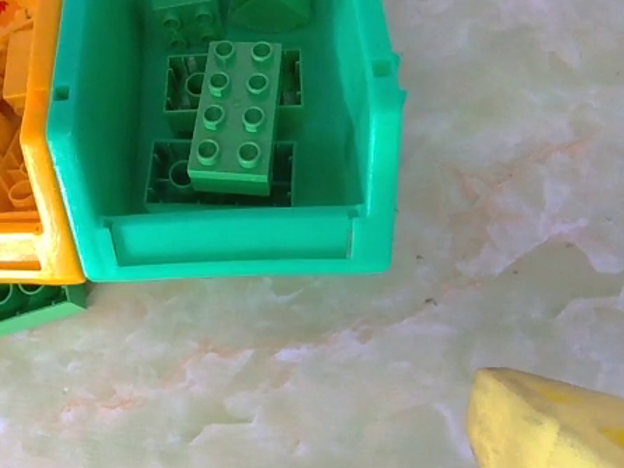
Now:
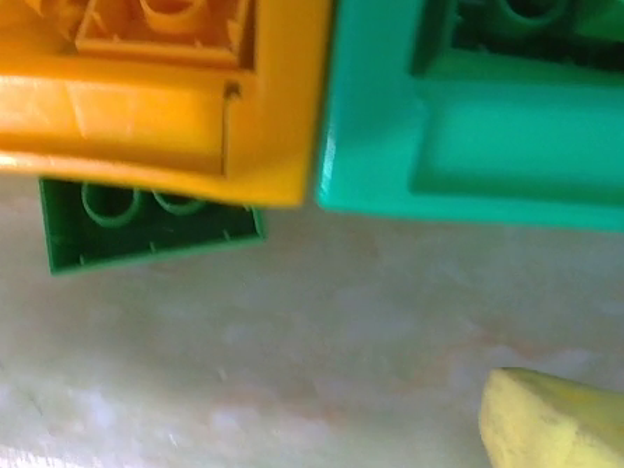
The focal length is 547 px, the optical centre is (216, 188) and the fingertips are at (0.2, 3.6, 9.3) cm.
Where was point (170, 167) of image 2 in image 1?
[20, 269]
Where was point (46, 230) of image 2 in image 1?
out of view
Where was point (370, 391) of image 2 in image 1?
[145, 389]
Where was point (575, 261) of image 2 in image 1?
[244, 301]
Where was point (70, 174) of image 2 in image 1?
out of view
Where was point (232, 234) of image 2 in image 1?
[56, 301]
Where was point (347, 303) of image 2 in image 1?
[131, 341]
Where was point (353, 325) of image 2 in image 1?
[134, 353]
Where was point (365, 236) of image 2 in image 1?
[139, 303]
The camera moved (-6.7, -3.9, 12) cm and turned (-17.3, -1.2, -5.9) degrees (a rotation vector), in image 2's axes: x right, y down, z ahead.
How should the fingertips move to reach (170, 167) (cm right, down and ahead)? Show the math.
In image 1: (20, 269)
Lens distortion: small
With the camera's turn undone = (20, 269) rotated by (17.3, 1.2, 5.9) degrees = (33, 83)
Shift in x = 33 - 170 = -137 px
Pixels from centre = 33 - 216 = -183 px
Depth = (focal length * move right - pixels from centre * move ahead) / shift = (547 * (-6.7) - (-183) * 12) / (-137) = (-3664.9 - (-2196)) / (-137) = -1468.9 / (-137) = 10.7 cm
Right of the camera = (x - centre x) * depth / focal length = (170 - 216) * 10.7 / 547 = -0.9 cm
Down from the camera = (y - centre y) * depth / focal length = (167 - 188) * 10.7 / 547 = -0.4 cm
From the fingertips = (right, down, depth) - fingertips = (-0.9, -0.4, 10.7) - (0.2, 3.6, 9.3) = (-1.1, -4.0, 1.4) cm
Between the fingers? no
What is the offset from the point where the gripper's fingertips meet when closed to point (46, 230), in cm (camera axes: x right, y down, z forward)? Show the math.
In image 1: out of view, so can't triangulate
Depth by eye: about 12.1 cm
Right of the camera = (x - centre x) * depth / focal length = (46 - 216) * 12.1 / 547 = -3.8 cm
Down from the camera = (y - centre y) * depth / focal length = (230 - 188) * 12.1 / 547 = 0.9 cm
From the fingertips = (right, down, depth) - fingertips = (-3.8, 0.9, 12.1) - (0.2, 3.6, 9.3) = (-4.0, -2.7, 2.8) cm
Between the fingers? no
